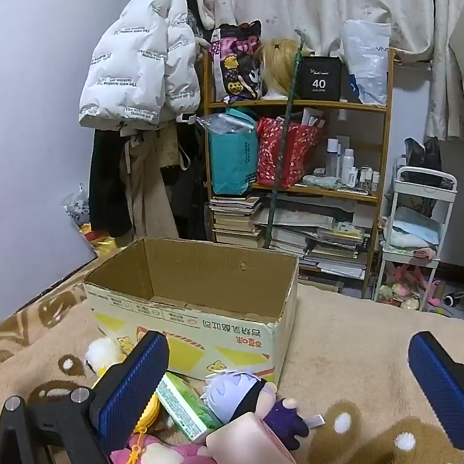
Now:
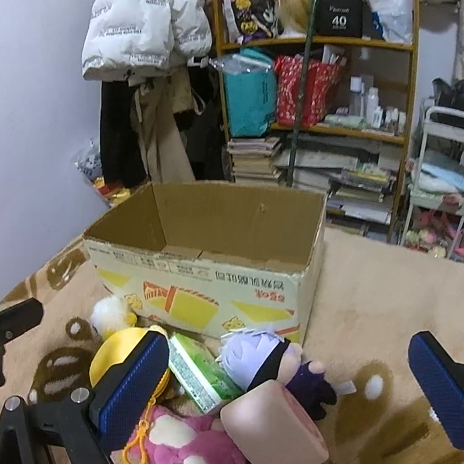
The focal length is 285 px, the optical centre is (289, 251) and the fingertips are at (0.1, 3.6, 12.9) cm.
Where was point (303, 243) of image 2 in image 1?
[278, 298]
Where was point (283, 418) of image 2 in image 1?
[261, 443]
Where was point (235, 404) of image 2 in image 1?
[219, 432]
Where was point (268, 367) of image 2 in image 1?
[247, 401]
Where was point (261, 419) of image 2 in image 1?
[243, 445]
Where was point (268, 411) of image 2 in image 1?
[248, 437]
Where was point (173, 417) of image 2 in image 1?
[163, 445]
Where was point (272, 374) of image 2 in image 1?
[251, 408]
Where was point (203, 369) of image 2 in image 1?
[191, 403]
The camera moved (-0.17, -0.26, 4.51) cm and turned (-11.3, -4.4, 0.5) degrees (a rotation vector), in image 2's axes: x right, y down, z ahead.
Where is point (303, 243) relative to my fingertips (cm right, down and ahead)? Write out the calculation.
In image 1: (278, 298)
Lens distortion: small
Without the rotation = (278, 298) rotated by (11.3, 4.4, -0.5) degrees = (300, 241)
Disparity in x = 300 - 303 = -3 px, too small to triangulate
Depth by eye ≈ 36.5 cm
Right of the camera = (x - centre x) · depth / focal length = (303 - 289) · 36.5 / 285 = 1.8 cm
Down from the camera = (y - centre y) · depth / focal length = (243 - 251) · 36.5 / 285 = -1.0 cm
From the fingertips = (right, down, depth) - fingertips = (1.8, -1.0, 36.5) - (0.1, 3.6, 12.9) = (1.7, -4.6, 23.6) cm
Between the fingers? no
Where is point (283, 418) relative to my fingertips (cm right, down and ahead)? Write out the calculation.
In image 1: (261, 443)
Lens distortion: too large to triangulate
Depth by eye ≈ 17.8 cm
Right of the camera ≈ -0.4 cm
Down from the camera ≈ 11.9 cm
From the fingertips = (right, down, depth) - fingertips = (-0.4, 11.9, 17.8) - (0.1, 3.6, 12.9) = (-0.5, 8.3, 4.9) cm
Between the fingers? no
